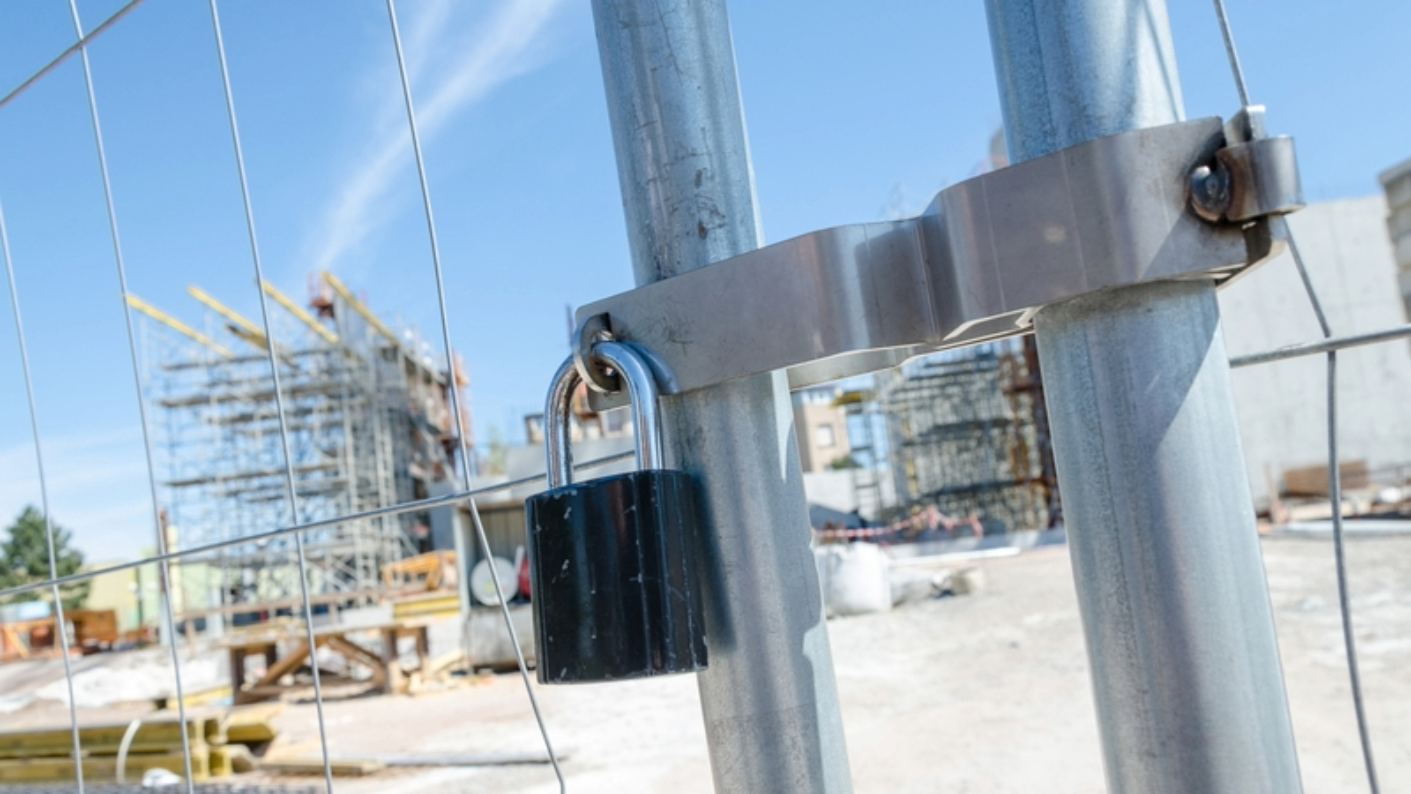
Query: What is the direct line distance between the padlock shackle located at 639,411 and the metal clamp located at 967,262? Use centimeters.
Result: About 9.0 centimeters
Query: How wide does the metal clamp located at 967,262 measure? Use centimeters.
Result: About 3.2 centimeters
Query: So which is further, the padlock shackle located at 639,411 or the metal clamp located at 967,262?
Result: The padlock shackle
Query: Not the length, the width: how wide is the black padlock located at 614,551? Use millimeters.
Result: About 40 millimeters
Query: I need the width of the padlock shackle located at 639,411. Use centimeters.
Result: About 3.3 centimeters
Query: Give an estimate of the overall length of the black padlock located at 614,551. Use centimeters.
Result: About 8.0 centimeters
